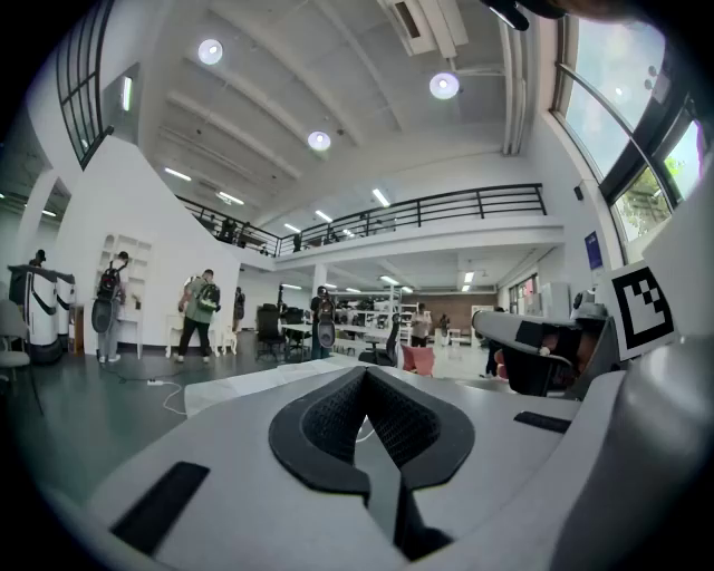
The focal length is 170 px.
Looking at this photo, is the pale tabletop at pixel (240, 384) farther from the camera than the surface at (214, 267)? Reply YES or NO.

NO

